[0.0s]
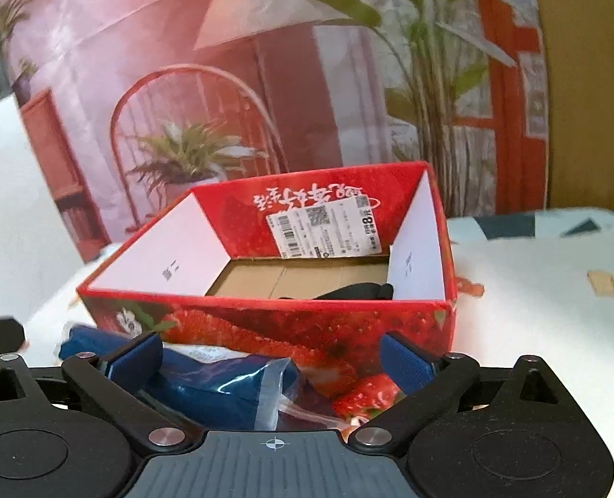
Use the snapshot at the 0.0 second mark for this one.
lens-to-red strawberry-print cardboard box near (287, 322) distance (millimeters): 208
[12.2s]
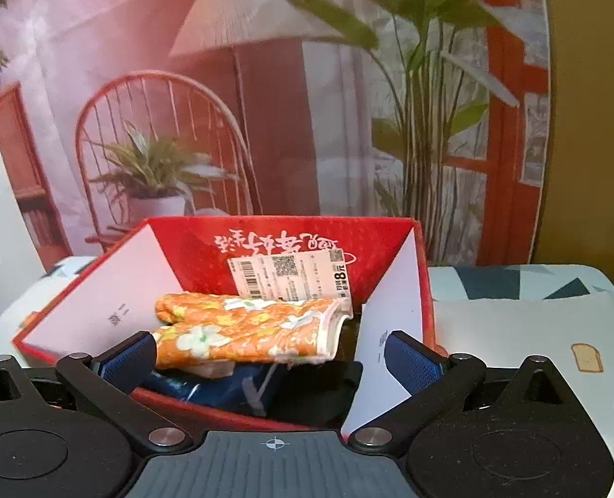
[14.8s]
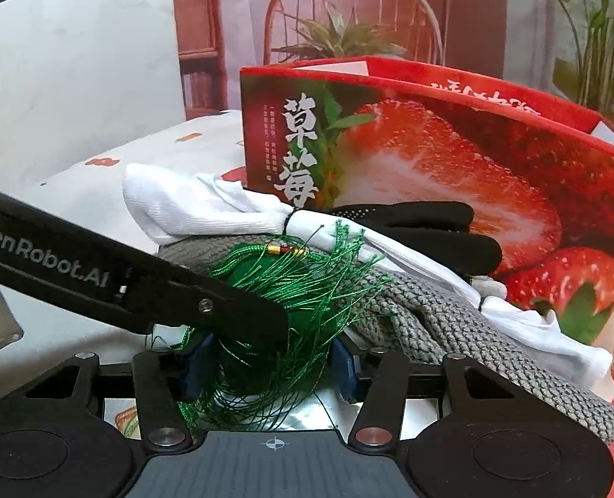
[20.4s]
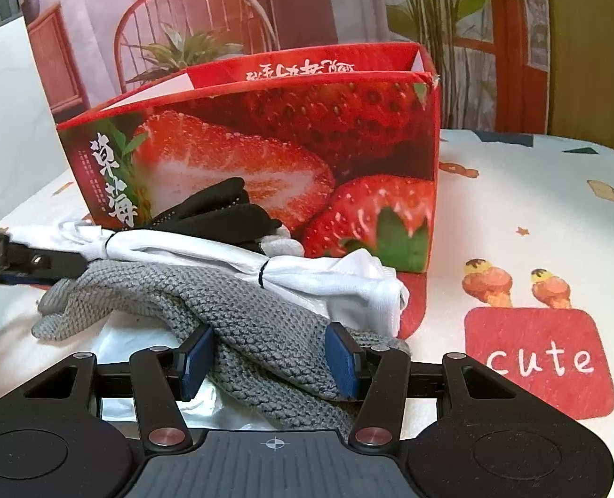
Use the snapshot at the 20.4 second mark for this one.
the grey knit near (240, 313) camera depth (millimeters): 128
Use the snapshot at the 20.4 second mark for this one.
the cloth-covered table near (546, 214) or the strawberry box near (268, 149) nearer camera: strawberry box
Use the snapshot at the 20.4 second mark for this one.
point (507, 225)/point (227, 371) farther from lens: point (507, 225)
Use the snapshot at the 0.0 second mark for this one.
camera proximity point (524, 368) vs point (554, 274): point (524, 368)
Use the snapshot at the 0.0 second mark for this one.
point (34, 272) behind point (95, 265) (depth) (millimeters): 361
